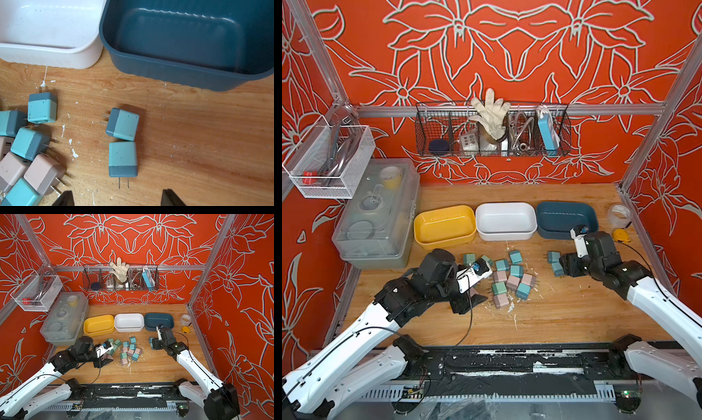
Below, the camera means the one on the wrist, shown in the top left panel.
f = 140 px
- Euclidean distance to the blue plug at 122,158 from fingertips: 10.6 cm
